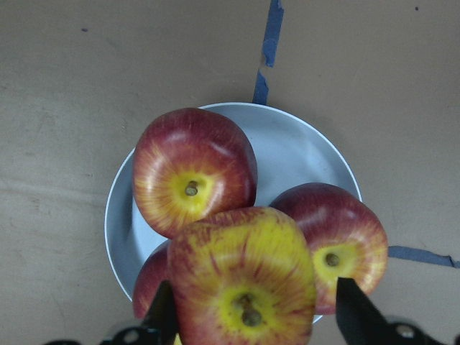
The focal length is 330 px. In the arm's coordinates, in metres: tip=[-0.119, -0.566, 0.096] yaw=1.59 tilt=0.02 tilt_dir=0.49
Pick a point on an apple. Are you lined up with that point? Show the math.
Apple: pixel (244, 277)
Spot straight below the gripper: (256, 292)
Offset right in the image: about -0.007 m
Offset up in the image: about 0.021 m
Image right, in the arm's axes = (cos(yaw), sin(yaw)) = (cos(1.59), sin(1.59)) = (-0.019, 1.000)
Image up, in the arm's axes = (-sin(yaw), cos(yaw)) = (-1.000, -0.019)
Move = offset right * image right + offset up * image up = -0.007 * (-0.019, 1.000) + 0.021 * (-1.000, -0.019) = (-0.021, -0.007) m
Goal = tip + move = (-0.119, -0.566) + (-0.021, -0.007) = (-0.140, -0.573) m
Distance to move = sqrt((-0.021)^2 + (-0.007)^2) = 0.022 m
Lined up (within 0.02 m)? 0.022 >= 0.02, so no
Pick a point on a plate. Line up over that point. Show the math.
Plate: pixel (302, 154)
Spot straight below the gripper: (256, 292)
Offset right in the image: about 0.040 m
Offset up in the image: about 0.059 m
Image right, in the arm's axes = (cos(yaw), sin(yaw)) = (cos(1.59), sin(1.59)) = (-0.019, 1.000)
Image up, in the arm's axes = (-sin(yaw), cos(yaw)) = (-1.000, -0.019)
Move = offset right * image right + offset up * image up = 0.040 * (-0.019, 1.000) + 0.059 * (-1.000, -0.019) = (-0.060, 0.039) m
Goal = tip + move = (-0.119, -0.566) + (-0.060, 0.039) = (-0.179, -0.527) m
Distance to move = sqrt((-0.060)^2 + 0.039^2) = 0.072 m
Already lined up (within 0.02 m)? 0.072 >= 0.02, so no
